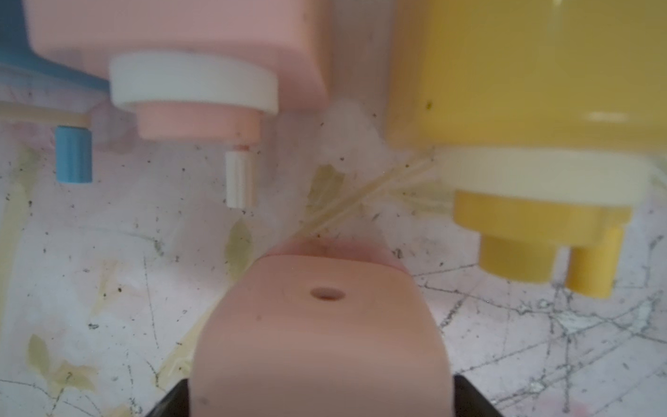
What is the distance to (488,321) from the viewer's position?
13.4cm

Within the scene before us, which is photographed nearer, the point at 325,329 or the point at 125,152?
the point at 325,329

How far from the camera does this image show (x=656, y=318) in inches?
5.13

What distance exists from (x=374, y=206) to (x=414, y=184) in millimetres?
18

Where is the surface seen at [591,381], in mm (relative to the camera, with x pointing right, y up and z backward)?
(108, -68, -135)

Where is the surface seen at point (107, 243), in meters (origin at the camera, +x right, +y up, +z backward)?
(-0.102, -0.015, -0.140)

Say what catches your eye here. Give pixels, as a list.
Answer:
- pink pencil sharpener (318, 358)

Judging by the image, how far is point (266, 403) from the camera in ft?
0.20

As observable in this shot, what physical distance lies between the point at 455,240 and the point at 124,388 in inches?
6.55

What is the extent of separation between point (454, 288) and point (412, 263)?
0.066ft

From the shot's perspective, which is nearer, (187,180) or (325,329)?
(325,329)

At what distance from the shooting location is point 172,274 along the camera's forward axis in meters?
0.14

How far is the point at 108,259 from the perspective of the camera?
0.461 feet

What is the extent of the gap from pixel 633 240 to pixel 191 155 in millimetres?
180

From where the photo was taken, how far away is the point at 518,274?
2.53 inches

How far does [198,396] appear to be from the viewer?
0.06 metres

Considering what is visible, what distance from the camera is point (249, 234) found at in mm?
135
